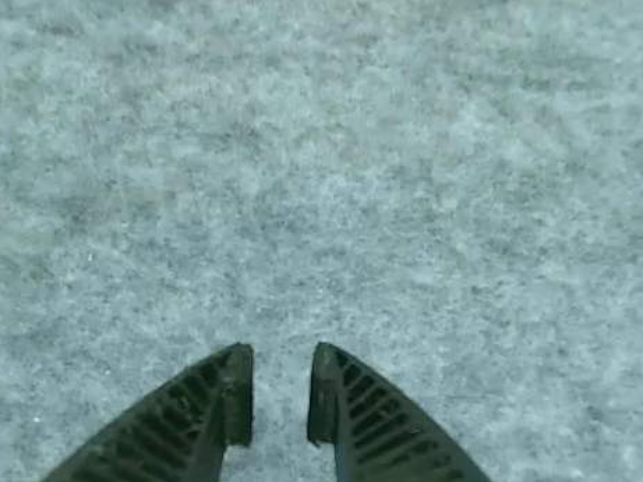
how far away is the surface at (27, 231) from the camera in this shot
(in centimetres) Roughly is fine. 14 centimetres
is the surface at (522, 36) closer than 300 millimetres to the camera Yes
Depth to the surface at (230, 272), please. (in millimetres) 145 millimetres
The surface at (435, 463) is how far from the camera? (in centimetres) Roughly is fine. 9 centimetres
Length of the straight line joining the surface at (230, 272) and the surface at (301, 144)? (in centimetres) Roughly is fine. 3 centimetres
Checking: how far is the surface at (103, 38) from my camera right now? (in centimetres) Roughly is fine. 15 centimetres
